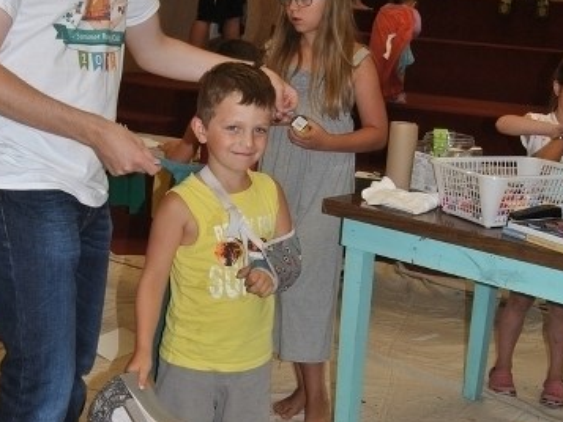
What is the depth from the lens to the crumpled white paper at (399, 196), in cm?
247.9
